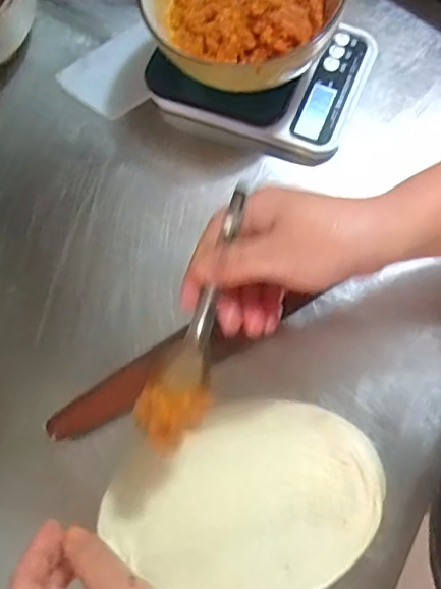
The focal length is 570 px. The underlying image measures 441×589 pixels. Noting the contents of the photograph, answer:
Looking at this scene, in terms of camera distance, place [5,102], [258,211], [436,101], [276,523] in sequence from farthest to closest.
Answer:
[5,102], [436,101], [276,523], [258,211]

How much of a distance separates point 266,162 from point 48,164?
8.13 inches

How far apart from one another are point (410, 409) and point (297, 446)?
3.56 inches

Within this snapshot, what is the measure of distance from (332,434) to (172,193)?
0.25 meters

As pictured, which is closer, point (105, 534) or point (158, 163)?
point (105, 534)

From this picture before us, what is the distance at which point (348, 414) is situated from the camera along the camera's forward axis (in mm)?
437

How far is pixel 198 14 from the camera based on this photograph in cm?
46.8

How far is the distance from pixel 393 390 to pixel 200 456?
15.5 centimetres

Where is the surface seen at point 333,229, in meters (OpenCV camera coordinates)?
(0.061, -0.035, 0.301)

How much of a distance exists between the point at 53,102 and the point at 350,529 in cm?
45.3

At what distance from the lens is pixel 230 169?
512 mm

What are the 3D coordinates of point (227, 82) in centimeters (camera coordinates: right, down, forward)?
(0.6, -17.2, 45.6)

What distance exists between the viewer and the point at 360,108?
494 mm

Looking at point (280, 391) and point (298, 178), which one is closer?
point (280, 391)

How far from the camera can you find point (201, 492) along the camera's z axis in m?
0.44

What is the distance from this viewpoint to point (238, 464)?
17.34 inches

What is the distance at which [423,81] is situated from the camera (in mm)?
497

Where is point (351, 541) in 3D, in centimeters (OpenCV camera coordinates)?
(9.4, 17.4, 41.0)

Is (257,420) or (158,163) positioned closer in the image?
(257,420)

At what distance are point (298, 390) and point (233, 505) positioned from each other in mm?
95

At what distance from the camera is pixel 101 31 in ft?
1.86

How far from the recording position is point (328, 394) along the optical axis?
44.1cm

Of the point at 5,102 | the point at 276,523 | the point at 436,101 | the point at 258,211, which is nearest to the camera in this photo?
the point at 258,211
